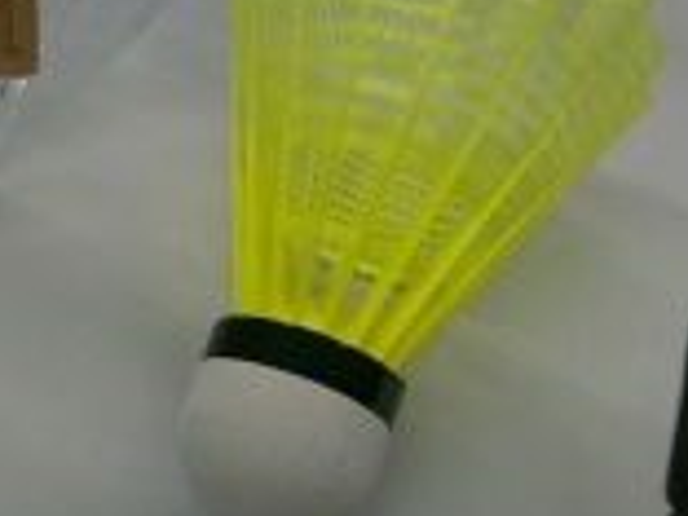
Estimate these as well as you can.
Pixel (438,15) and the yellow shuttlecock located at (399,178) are 0.020 metres apart.
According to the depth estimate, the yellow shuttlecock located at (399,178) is 0.121 metres from the camera.
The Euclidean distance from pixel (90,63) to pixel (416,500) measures 0.109 metres.
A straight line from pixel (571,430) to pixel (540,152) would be 0.041 metres long.
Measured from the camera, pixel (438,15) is 0.121 metres away.
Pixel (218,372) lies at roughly 0.117 metres from the camera.
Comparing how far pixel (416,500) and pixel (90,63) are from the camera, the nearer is pixel (416,500).
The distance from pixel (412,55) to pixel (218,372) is 0.046 metres.
